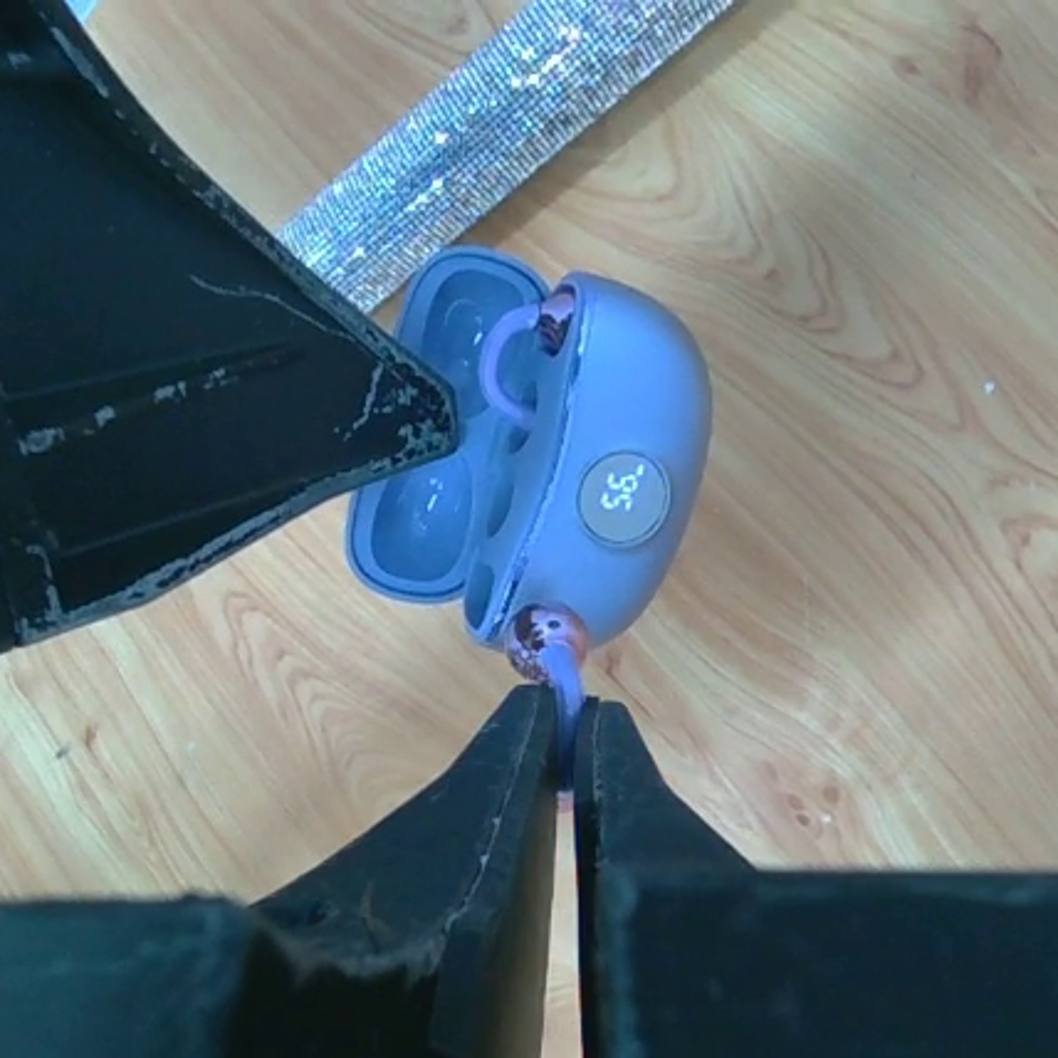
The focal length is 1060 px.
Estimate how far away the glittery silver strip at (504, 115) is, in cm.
31.1
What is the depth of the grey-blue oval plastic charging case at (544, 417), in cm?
16.9
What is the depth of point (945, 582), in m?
0.308
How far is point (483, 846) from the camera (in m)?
0.090
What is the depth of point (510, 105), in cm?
32.1
